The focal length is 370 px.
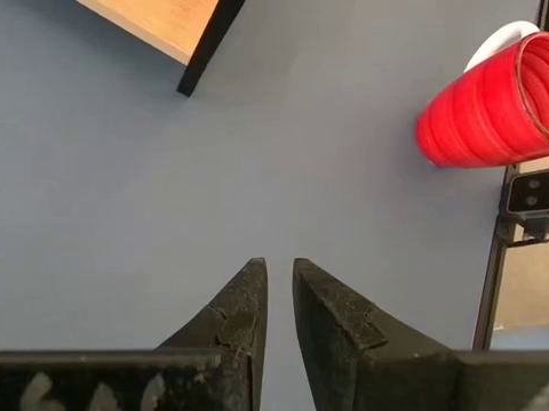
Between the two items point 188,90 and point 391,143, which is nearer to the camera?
point 188,90

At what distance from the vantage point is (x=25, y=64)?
0.220 m

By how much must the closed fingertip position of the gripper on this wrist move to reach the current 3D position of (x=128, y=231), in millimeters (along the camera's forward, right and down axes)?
(123, -96, -4)

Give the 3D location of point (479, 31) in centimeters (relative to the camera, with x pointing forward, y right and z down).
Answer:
(41.2, 21.9, -18.7)

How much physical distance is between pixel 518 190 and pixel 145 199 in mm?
345

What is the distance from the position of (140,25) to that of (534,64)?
11.63 inches

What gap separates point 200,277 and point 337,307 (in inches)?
7.35

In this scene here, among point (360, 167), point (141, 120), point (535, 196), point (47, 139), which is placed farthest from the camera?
point (535, 196)

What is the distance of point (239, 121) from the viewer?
277 millimetres

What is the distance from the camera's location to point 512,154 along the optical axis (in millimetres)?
282

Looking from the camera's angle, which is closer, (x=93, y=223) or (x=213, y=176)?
(x=93, y=223)

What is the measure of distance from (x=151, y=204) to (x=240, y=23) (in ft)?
0.526

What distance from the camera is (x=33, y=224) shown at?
210 millimetres

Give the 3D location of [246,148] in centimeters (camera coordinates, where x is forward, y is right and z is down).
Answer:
(27.6, -2.1, -4.2)

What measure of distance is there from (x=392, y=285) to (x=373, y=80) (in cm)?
18.1

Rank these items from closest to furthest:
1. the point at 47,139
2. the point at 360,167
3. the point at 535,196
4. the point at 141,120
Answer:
the point at 47,139, the point at 141,120, the point at 360,167, the point at 535,196

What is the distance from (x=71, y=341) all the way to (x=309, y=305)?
0.187 metres

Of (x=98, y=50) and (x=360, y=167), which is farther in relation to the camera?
(x=360, y=167)

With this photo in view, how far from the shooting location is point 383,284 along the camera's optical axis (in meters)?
0.312

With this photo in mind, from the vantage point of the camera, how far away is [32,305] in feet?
0.668

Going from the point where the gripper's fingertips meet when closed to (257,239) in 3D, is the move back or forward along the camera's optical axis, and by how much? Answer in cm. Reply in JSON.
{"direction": "forward", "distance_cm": 16.0}

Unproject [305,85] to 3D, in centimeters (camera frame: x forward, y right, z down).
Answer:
(30.7, 2.5, -9.9)

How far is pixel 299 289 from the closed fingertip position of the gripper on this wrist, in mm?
14

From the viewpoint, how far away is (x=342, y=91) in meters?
0.322

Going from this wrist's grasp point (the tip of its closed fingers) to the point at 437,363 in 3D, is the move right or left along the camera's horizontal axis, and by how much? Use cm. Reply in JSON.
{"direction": "right", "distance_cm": 1.7}

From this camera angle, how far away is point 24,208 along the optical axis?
0.209 m

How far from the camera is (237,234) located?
0.865ft
